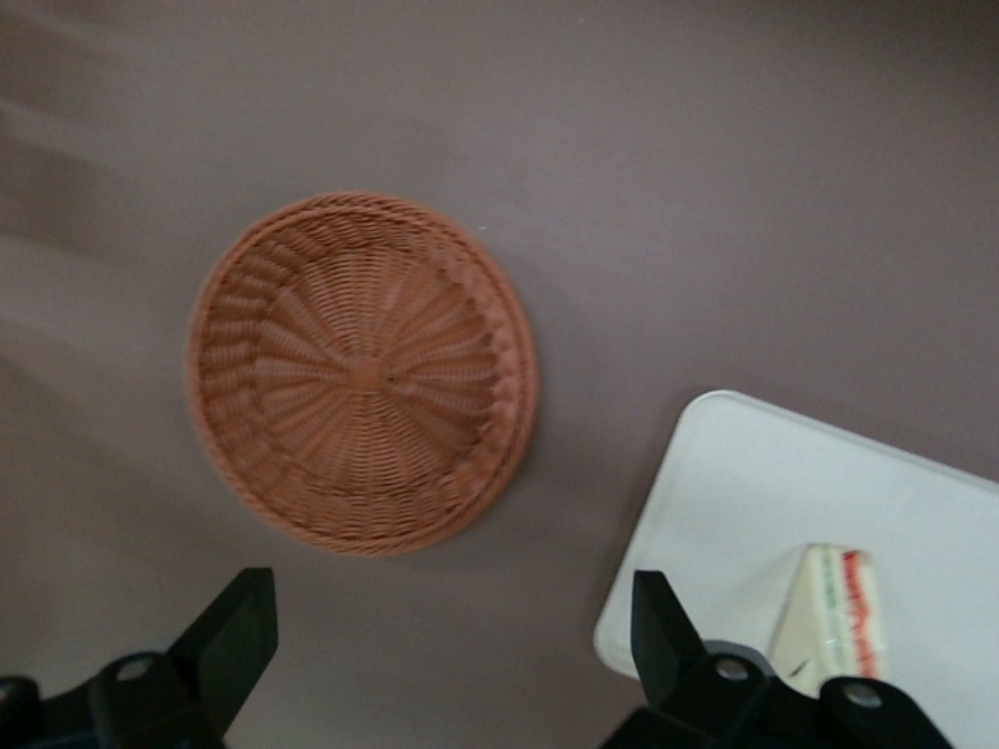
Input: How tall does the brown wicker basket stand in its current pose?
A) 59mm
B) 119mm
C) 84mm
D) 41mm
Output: A
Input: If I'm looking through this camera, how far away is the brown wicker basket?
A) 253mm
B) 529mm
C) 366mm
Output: B
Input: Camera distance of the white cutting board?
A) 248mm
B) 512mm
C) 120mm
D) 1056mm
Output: B
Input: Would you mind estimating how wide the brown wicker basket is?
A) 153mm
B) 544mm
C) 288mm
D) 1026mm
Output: C
